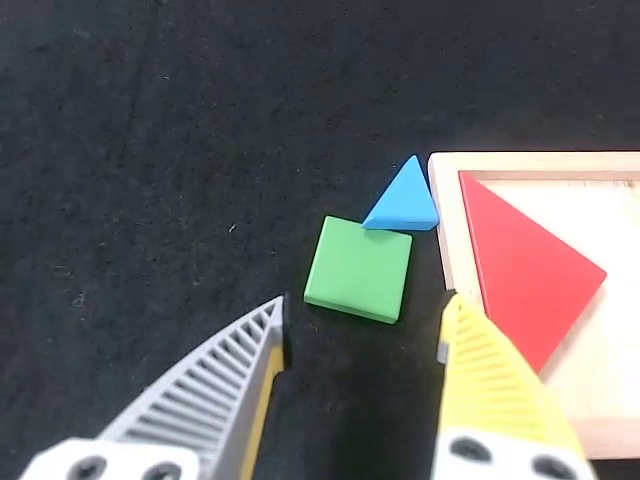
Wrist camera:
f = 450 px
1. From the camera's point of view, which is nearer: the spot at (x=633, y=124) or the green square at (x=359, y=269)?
green square at (x=359, y=269)
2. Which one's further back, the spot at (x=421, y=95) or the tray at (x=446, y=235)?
spot at (x=421, y=95)
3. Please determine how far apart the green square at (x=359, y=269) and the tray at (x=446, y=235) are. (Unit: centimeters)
3.9
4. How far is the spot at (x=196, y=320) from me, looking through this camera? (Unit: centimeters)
16.8
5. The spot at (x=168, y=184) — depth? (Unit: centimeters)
19.4
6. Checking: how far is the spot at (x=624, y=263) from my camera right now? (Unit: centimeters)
18.1
